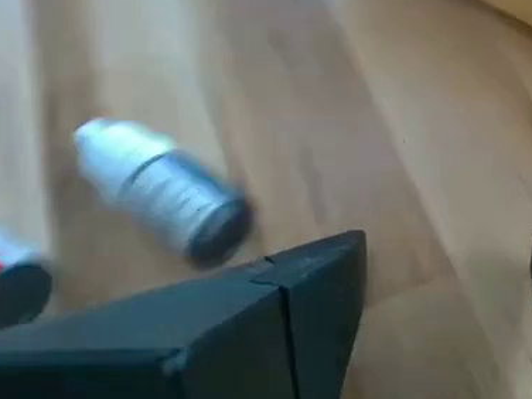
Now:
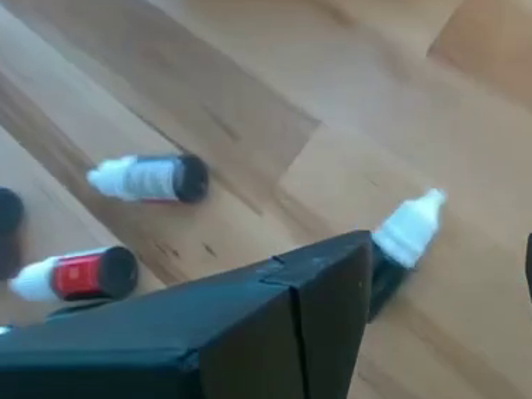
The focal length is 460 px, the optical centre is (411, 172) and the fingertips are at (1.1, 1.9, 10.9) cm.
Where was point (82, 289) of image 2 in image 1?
out of view
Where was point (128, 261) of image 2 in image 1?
[34, 293]
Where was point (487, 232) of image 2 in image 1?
out of view
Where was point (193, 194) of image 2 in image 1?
[211, 261]
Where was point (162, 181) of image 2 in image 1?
[182, 215]
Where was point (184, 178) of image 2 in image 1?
[216, 234]
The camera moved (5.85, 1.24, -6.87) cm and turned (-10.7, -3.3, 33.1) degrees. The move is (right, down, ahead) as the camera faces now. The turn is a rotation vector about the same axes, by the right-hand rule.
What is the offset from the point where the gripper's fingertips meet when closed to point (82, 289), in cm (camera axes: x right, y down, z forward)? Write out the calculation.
Same point in image 1: out of view, so can't triangulate
Depth by eye ≈ 17.1 cm
Right of the camera ≈ -12.4 cm
Down from the camera ≈ 4.4 cm
Offset = (right, down, depth) − fingertips = (-12.4, 4.4, 17.1) − (1.1, 1.9, 10.9) = (-13.5, 2.5, 6.2) cm
If I closed now, would that point be between the fingertips? no
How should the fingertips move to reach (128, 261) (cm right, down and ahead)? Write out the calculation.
Same point in image 1: (34, 293)
Lens distortion: small
Without the rotation = (34, 293) rotated by (10.7, 3.3, -33.1) degrees = (187, 365)
Shift in y = 365 − 261 = 104 px
Pixels from centre = 365 − 172 = 193 px
Depth = (focal length × move down − pixels from centre × move ahead) / shift = (460 × 1.24 − 193 × (-6.87)) / 104 = (570.4 − (-1325.91)) / 104 = 1896.31 / 104 = 18.2 cm
Right of the camera ≈ -11.3 cm
Down from the camera ≈ 3.6 cm
Offset = (right, down, depth) − fingertips = (-11.3, 3.6, 18.2) − (1.1, 1.9, 10.9) = (-12.4, 1.7, 7.3) cm
If I closed now, would that point be between the fingertips? no
